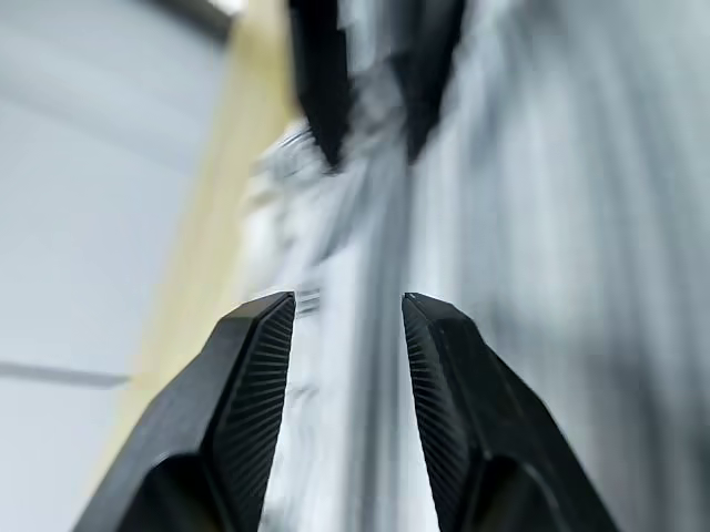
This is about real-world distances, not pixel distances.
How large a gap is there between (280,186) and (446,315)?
286mm

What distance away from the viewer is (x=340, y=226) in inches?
8.15

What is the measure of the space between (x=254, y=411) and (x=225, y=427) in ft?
0.034

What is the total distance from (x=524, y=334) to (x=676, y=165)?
61 mm

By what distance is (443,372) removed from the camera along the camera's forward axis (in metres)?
0.063

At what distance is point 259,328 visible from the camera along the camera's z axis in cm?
7.2

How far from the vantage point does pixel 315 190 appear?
0.257m

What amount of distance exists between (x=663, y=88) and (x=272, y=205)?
0.955 feet

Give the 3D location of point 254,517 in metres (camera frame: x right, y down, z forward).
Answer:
(-0.021, 0.047, 0.068)

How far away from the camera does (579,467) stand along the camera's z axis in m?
0.053

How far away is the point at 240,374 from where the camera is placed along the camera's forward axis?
0.063 meters

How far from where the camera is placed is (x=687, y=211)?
86 mm

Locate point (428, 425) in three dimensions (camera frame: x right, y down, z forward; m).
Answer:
(0.015, 0.030, 0.072)

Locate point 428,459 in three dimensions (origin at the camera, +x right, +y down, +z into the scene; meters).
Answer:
(0.015, 0.038, 0.073)

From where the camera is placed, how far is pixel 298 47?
0.415 ft

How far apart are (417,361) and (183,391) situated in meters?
0.051

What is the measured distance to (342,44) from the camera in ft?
0.438
